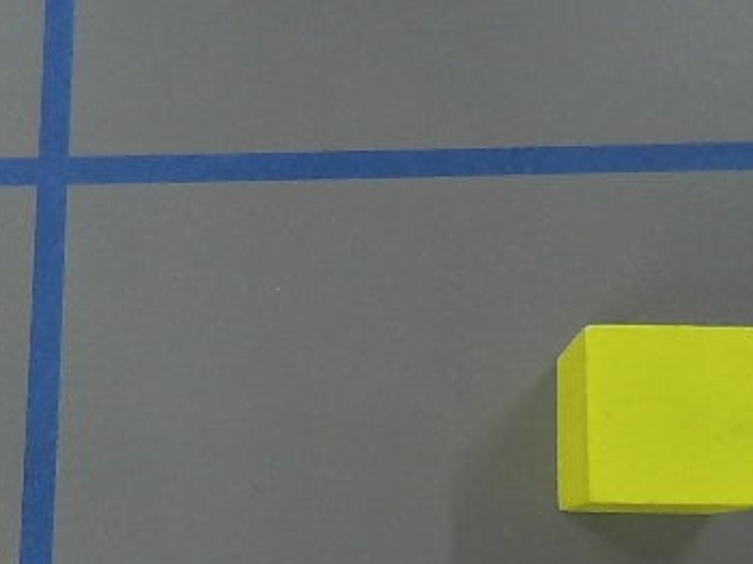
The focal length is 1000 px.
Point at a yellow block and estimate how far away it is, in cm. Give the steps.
Location: (670, 418)
Opposite edges: (664, 326), (664, 513)
Size in pixels = 513 − 326 = 187 px
Physical size ≈ 4.9 cm
Depth = focal length × physical size ÷ size in pixels = 1000 × 4.9 ÷ 187 = 26.2 cm
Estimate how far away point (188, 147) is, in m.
0.33
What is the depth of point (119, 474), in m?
0.31
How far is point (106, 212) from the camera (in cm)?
32.3
